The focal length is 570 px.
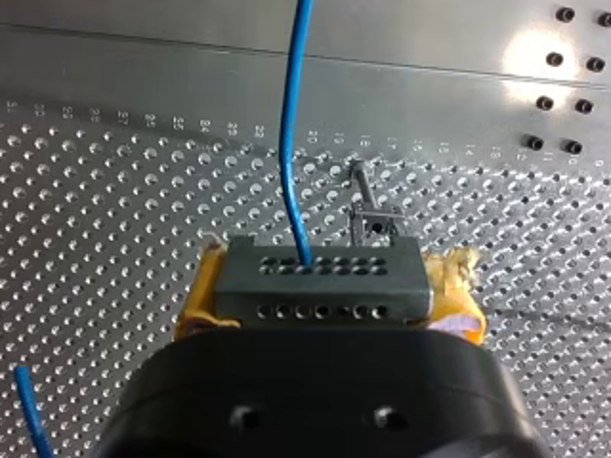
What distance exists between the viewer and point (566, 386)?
53.3 centimetres

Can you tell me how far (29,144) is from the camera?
470mm

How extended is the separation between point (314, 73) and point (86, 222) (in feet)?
0.743

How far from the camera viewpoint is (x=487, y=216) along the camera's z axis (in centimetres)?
47.7

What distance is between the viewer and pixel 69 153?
471mm

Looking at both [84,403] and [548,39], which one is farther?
[84,403]

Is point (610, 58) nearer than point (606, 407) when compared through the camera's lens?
Yes

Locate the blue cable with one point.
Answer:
(293, 115)

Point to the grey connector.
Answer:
[316,277]

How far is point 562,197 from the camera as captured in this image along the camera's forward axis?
1.538 ft

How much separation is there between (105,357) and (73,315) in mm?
50

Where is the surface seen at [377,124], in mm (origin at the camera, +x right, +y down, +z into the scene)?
(56, -82, 453)

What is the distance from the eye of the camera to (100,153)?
470 millimetres

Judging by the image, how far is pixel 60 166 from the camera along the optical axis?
0.475 m

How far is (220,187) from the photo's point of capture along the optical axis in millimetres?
476

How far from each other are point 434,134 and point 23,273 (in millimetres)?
369

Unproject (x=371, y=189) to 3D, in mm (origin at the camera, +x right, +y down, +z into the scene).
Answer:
(53, -32, 464)
